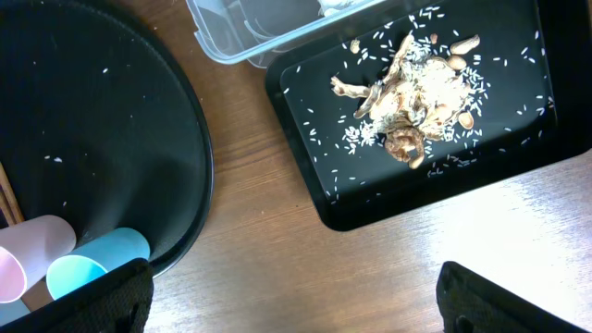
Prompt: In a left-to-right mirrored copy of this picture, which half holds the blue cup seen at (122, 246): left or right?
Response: right

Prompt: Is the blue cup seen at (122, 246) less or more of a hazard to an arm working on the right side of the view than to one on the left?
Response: less

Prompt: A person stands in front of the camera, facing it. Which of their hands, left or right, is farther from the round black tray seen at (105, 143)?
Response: left

